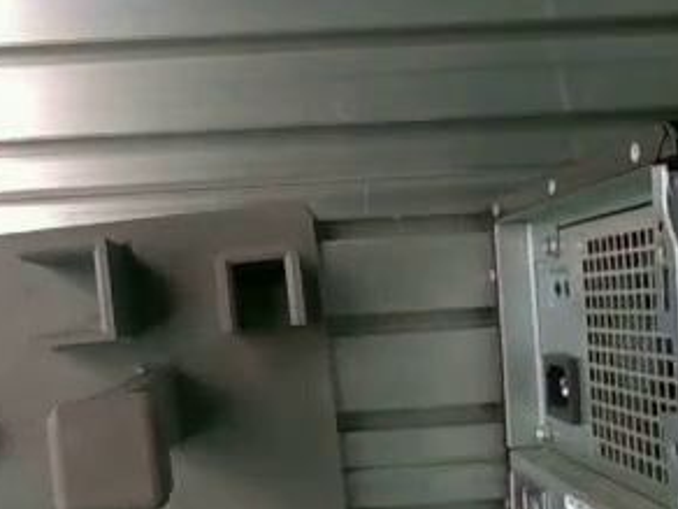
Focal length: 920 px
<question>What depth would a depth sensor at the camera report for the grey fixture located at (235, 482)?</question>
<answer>36.6 cm</answer>
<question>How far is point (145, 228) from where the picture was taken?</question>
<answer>37.0 cm</answer>
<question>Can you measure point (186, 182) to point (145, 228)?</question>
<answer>2.6 cm</answer>
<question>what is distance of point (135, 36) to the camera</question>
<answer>38.0 cm</answer>
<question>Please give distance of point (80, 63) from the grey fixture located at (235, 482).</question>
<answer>18.3 cm</answer>
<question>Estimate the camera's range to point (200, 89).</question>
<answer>38.1 cm</answer>
